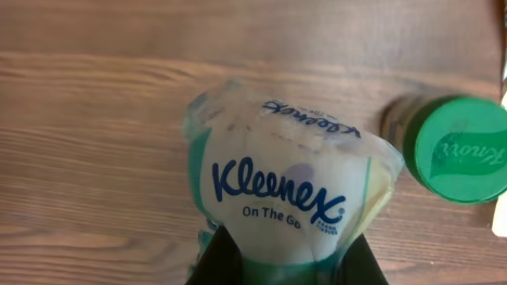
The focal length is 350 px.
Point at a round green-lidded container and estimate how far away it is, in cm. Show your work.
Location: (456, 137)
Edges: (453, 95), (453, 202)
Size in the image = 202 - 95 = 107 px
Physical size ~ 6.5 cm
Distance = focal length * physical size / size in the image = 350 * 6.5 / 107 = 21.3 cm
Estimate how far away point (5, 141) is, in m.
0.319
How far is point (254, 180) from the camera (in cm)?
7.1
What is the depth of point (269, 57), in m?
0.297
